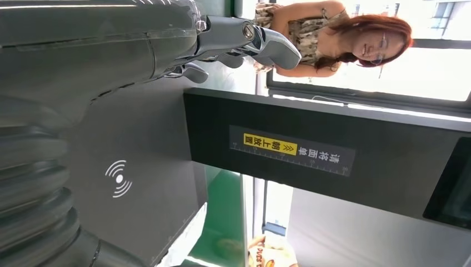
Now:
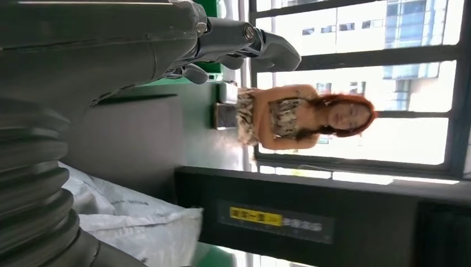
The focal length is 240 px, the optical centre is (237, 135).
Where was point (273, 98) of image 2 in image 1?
[294, 16]
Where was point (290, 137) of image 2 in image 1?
[309, 63]
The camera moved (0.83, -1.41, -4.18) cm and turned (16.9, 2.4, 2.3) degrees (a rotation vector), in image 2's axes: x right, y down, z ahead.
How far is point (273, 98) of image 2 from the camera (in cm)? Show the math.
Match in image 1: (294, 16)
Lens distortion: small
With the camera's turn undone = (294, 16) rotated by (-16.9, -2.4, -2.3) degrees = (276, 94)
Shift in y = 94 - 98 = -4 px, too small to triangulate
Depth ~ 126.7 cm
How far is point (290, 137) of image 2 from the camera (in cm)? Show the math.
Match in image 1: (309, 63)
Lens distortion: small
With the camera's turn undone = (309, 63) rotated by (-16.9, -2.4, -2.3) degrees = (294, 134)
Shift in x = 294 - 290 = 4 px, too small to triangulate
Depth ~ 129.7 cm
